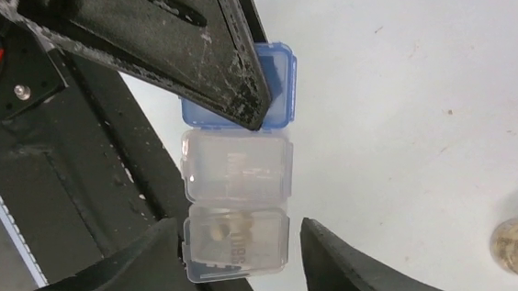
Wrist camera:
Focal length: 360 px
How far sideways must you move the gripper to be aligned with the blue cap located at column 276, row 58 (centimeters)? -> 1.3 cm to the right.
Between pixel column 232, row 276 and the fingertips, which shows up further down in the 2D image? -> Pixel column 232, row 276.
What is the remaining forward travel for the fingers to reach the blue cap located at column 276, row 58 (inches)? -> 1.0 in.
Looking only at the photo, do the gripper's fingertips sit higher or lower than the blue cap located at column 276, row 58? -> Lower.
